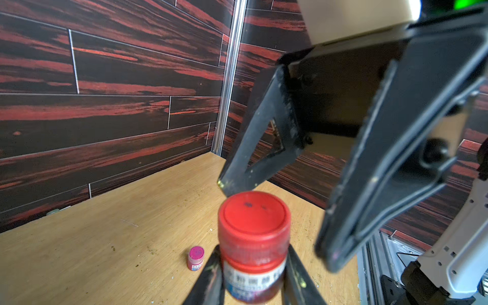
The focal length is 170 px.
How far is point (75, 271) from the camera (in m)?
0.312
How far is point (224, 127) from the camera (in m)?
0.830
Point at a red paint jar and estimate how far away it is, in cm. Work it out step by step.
Pixel: (255, 216)
Edge pixels: (220, 247), (288, 247)
Span in pixels = 288 - 220 = 68 px
Real span ≈ 2.9 cm
Distance from the camera = focal length · real span / span in pixels = 170 · 2.9 / 68 = 7.2 cm
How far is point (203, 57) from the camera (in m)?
0.605
